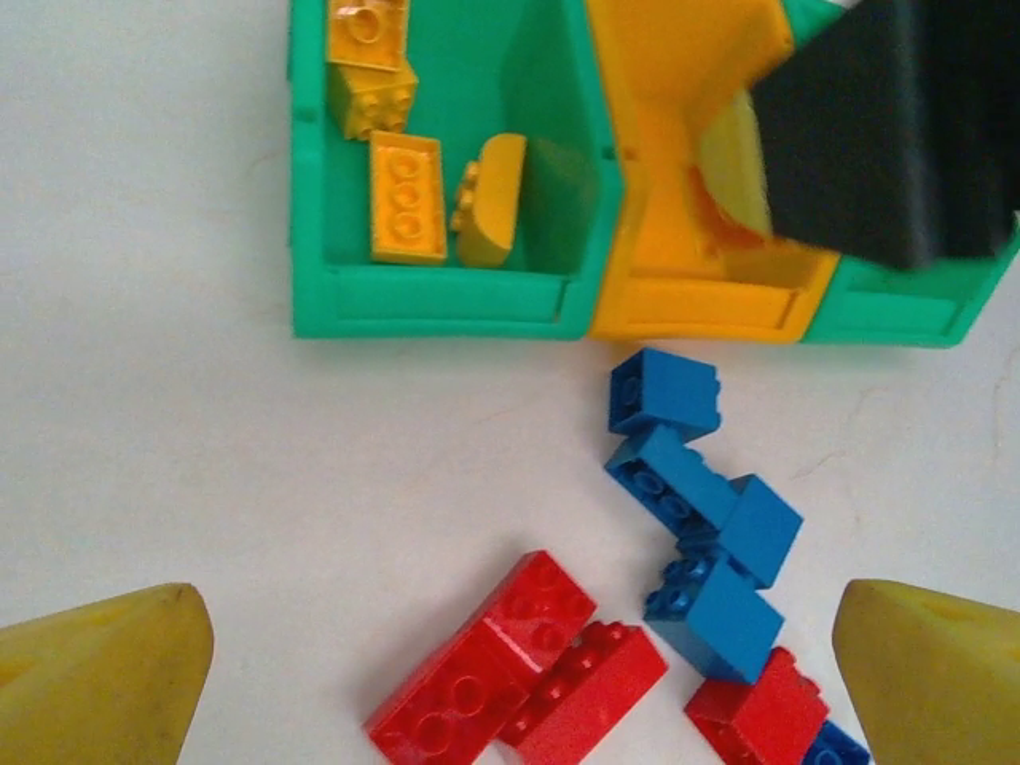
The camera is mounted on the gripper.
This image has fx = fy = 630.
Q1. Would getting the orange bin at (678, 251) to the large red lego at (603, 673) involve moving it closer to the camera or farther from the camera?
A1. closer

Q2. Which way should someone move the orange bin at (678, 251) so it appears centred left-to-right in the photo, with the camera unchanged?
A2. left

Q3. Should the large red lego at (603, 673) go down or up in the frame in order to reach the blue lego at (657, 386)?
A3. up

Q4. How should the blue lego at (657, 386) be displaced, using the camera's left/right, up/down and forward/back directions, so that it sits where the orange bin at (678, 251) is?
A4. 2.8 centimeters to the right, 7.3 centimeters up, 6.9 centimeters forward

